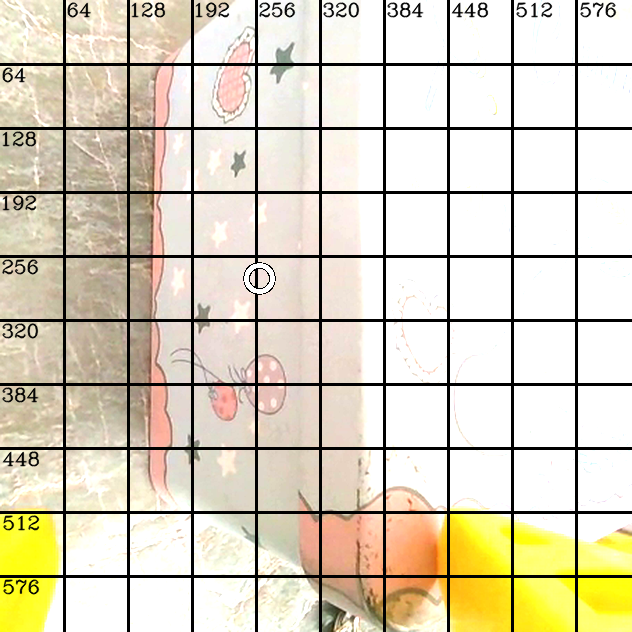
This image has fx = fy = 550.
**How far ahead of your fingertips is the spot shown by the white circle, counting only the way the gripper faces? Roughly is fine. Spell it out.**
one inch

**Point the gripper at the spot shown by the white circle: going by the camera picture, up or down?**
up

